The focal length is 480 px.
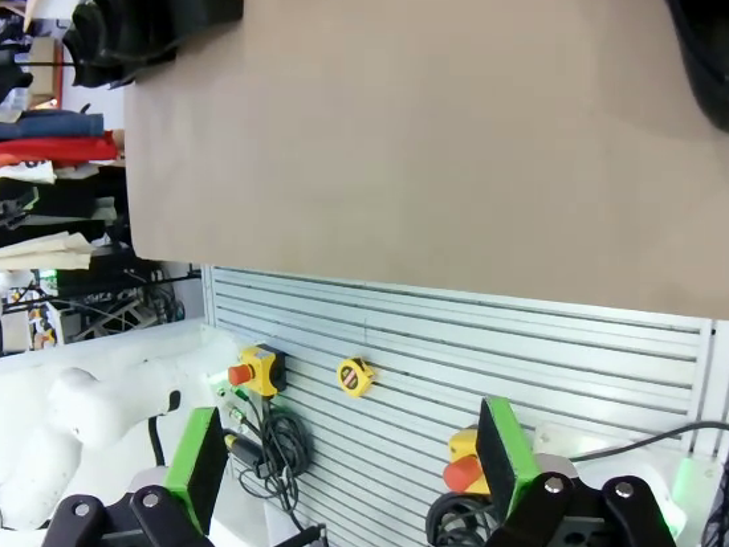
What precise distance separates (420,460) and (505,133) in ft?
1.686

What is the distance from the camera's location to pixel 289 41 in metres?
0.564

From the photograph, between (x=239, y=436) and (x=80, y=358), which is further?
(x=80, y=358)

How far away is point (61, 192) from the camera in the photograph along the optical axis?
4.940 ft

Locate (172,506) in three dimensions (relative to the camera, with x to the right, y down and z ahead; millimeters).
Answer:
(-43, 53, 94)

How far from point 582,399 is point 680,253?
26.1 cm

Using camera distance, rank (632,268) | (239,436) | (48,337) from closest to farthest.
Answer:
(632,268) < (239,436) < (48,337)

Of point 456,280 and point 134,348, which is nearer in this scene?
point 456,280

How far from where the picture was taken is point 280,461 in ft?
3.045

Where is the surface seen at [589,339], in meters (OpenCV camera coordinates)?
(0.254, 0.074, 0.501)

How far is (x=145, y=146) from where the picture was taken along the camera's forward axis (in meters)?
0.905

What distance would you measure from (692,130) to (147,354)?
2052 millimetres

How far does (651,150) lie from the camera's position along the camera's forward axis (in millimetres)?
312

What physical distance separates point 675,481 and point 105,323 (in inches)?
142.58

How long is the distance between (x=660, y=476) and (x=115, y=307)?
352.5cm

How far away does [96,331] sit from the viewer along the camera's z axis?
3161 millimetres

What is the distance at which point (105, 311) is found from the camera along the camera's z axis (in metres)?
3.155

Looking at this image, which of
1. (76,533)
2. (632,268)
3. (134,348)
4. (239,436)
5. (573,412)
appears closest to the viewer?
(76,533)

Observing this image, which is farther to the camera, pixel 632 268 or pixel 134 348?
pixel 134 348

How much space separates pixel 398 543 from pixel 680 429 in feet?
1.779

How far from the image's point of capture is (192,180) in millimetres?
779

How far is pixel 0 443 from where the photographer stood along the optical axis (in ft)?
4.433

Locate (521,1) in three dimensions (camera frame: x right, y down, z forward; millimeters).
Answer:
(139, -235, 358)
